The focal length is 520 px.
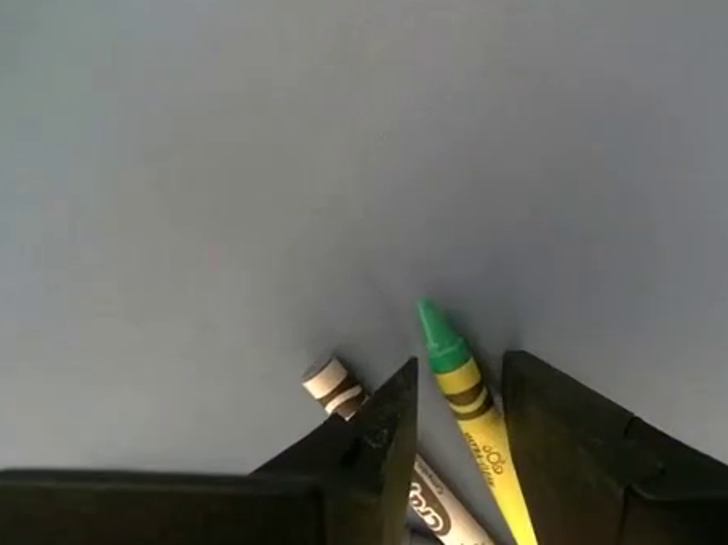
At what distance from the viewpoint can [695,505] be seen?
41 mm

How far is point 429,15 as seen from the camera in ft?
0.278

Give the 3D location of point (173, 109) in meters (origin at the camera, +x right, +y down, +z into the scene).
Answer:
(-0.035, -0.030, 0.099)

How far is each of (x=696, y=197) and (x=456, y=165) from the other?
0.136 feet

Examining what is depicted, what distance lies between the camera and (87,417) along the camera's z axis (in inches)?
4.98

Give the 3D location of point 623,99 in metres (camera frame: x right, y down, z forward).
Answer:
(0.043, -0.028, 0.082)

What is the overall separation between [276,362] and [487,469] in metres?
0.050

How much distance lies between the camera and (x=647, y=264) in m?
0.089

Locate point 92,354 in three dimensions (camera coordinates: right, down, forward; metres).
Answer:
(-0.061, 0.018, 0.120)

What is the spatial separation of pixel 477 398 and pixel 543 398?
2.5 centimetres

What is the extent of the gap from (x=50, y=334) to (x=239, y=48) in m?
0.077

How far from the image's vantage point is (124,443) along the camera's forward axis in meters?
0.127

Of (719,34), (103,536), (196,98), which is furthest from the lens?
(196,98)

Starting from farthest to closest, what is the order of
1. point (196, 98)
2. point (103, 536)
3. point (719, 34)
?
point (196, 98)
point (719, 34)
point (103, 536)

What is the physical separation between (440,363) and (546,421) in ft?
0.091

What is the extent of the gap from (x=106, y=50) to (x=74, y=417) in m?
0.083

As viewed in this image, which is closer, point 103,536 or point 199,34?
point 103,536

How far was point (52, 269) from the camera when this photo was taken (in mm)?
115

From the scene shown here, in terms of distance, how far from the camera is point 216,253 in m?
0.106

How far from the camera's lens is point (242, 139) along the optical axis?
9.8 centimetres

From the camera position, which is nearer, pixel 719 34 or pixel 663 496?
pixel 663 496

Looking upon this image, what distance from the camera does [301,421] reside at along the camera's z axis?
115mm

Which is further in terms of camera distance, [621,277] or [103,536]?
[621,277]
